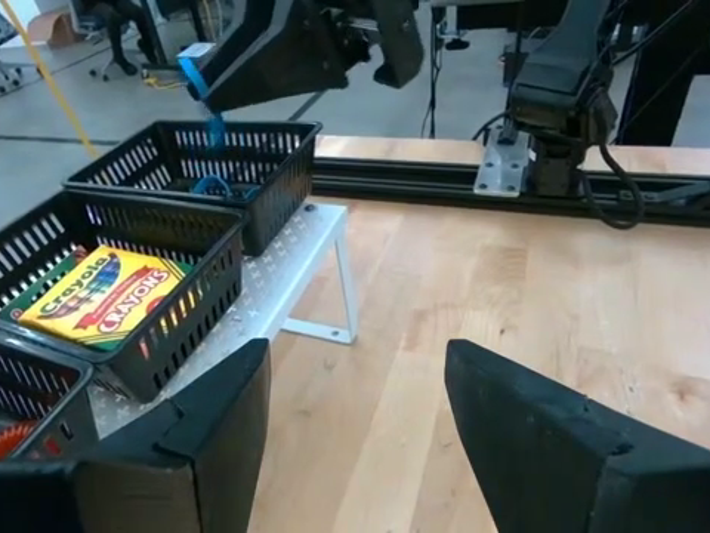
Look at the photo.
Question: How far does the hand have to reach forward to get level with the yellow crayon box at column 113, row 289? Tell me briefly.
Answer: 156mm ahead.

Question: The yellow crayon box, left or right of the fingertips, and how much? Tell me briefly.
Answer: 126mm left, roughly.

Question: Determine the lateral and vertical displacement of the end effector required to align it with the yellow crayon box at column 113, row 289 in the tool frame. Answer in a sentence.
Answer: It's 126mm left and 47mm down in the gripper's frame.

